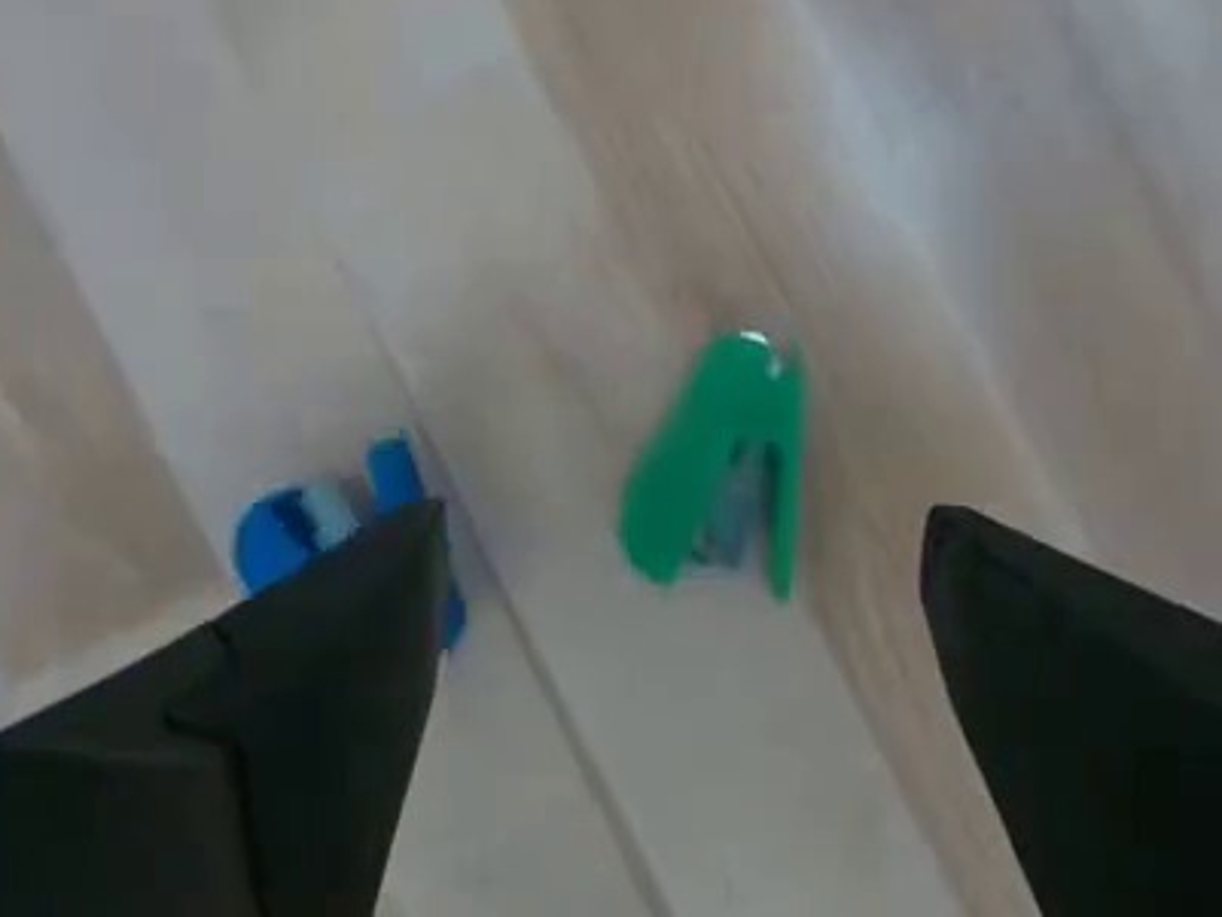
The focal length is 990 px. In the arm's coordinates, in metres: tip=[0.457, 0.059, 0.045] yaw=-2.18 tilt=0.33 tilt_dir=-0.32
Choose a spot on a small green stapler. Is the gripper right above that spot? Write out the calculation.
Small green stapler: at (714, 467)
Going straight down, the gripper lands at: (699, 493)
Error right in the picture ~ 0.002 m
Error up in the picture ~ 0.004 m
Picture right, in the arm's axes = (cos(yaw), sin(yaw)) = (cos(-2.18), sin(-2.18)) = (-0.572, -0.820)
Picture up, in the arm's axes = (-sin(yaw), cos(yaw)) = (0.820, -0.572)
Move = error right * picture right + error up * picture up = 0.002 * (-0.572, -0.820) + 0.004 * (0.820, -0.572) = (0.002, -0.004) m
Goal = tip + move = (0.457, 0.059) + (0.002, -0.004) = (0.459, 0.055) m
Length of the move = sqrt(0.002**2 + (-0.004)**2) = 0.004 m
Lined up (within 0.02 m)? 0.004 < 0.02, so yes
